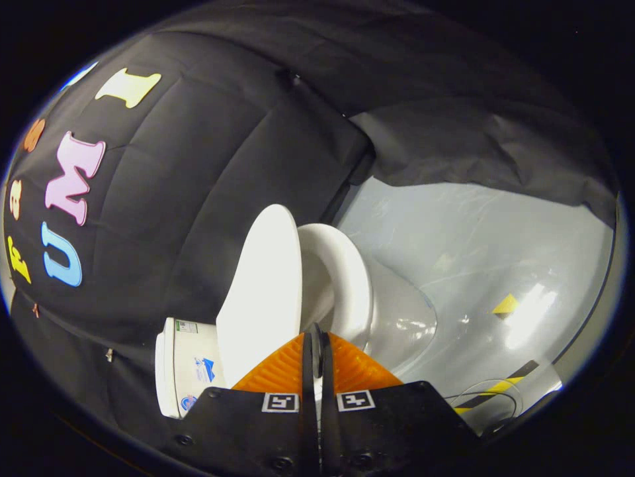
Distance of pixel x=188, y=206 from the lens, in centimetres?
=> 69.5 centimetres
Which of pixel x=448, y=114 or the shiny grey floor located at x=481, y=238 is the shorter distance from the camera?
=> the shiny grey floor located at x=481, y=238
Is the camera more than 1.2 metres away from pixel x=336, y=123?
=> no
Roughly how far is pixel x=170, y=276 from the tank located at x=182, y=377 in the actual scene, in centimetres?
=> 59.7 centimetres
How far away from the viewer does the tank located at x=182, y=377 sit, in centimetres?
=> 30.5 centimetres
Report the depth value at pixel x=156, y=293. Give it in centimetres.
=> 75.1 centimetres
